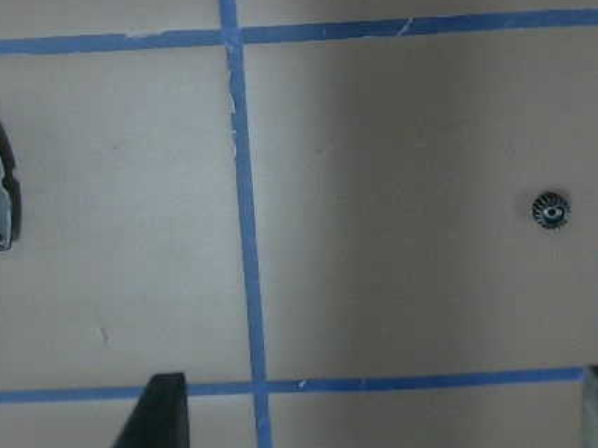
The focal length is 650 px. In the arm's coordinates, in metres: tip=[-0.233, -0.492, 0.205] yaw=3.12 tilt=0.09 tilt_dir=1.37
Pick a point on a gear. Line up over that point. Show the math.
Gear: at (551, 211)
Spot straight below the gripper: (357, 163)
Offset right in the picture ≈ 0.122 m
Offset up in the picture ≈ -0.033 m
Picture right, in the arm's axes = (cos(yaw), sin(yaw)) = (cos(3.12), sin(3.12)) = (-1.000, 0.022)
Picture up, in the arm's axes = (-sin(yaw), cos(yaw)) = (-0.022, -1.000)
Move = offset right × picture right + offset up × picture up = 0.122 × (-1.000, 0.022) + (-0.033) × (-0.022, -1.000) = (-0.121, 0.036) m
Target = tip + move = (-0.233, -0.492) + (-0.121, 0.036) = (-0.354, -0.456) m
Length of the move = √((-0.121)² + 0.036²) = 0.126 m
Lined up to begin with (within 0.02 m)? 0.126 ≥ 0.02, so no
